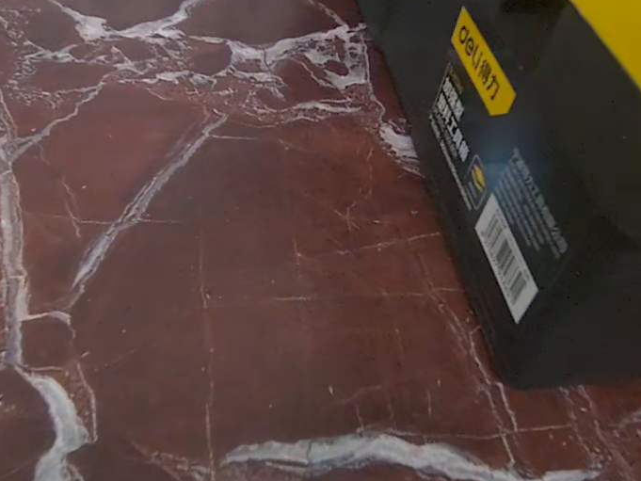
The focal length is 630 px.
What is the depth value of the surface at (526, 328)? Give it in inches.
8.8in

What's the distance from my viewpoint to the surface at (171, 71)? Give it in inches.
12.8in

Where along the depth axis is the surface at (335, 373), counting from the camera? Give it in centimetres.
24.0cm

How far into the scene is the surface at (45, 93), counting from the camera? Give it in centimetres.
29.9cm

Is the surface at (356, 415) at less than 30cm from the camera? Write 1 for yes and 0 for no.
1

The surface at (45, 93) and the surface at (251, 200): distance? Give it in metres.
0.115m

